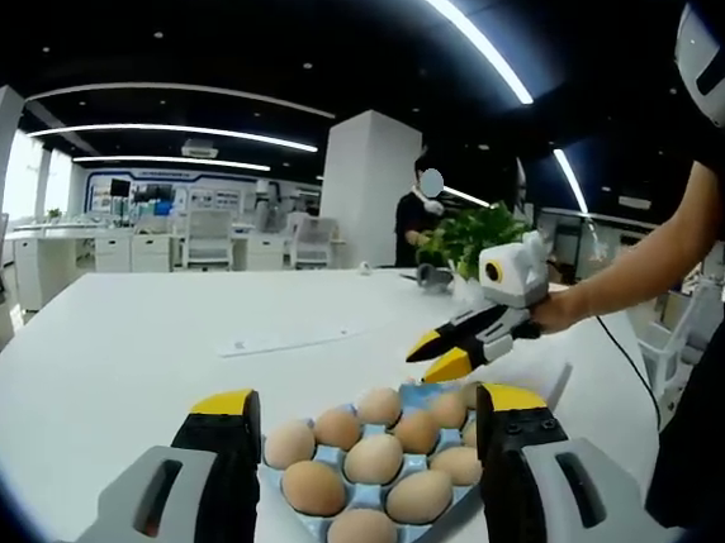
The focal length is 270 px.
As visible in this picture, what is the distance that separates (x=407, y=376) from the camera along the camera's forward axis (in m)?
0.36

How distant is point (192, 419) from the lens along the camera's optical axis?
74mm

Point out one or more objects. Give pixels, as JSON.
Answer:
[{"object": "tray", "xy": [437, 390]}]

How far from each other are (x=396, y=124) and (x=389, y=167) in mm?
684

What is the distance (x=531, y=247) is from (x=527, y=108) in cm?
338.0

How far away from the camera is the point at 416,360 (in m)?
0.29

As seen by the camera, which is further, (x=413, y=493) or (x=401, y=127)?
(x=401, y=127)

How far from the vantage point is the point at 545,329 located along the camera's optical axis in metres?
0.27

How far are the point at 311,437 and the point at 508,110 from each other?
3.71 metres

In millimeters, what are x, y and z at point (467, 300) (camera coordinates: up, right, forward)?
(-96, 341, 831)

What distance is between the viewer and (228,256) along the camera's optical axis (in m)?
2.26

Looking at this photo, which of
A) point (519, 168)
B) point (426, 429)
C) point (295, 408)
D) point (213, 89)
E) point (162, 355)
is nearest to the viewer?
point (426, 429)

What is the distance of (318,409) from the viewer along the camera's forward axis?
0.27m

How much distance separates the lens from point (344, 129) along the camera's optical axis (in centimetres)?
357.3

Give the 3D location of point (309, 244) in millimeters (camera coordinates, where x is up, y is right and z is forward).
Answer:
(280, -555, 2803)

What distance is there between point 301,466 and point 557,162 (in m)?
5.03

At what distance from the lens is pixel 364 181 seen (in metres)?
3.23
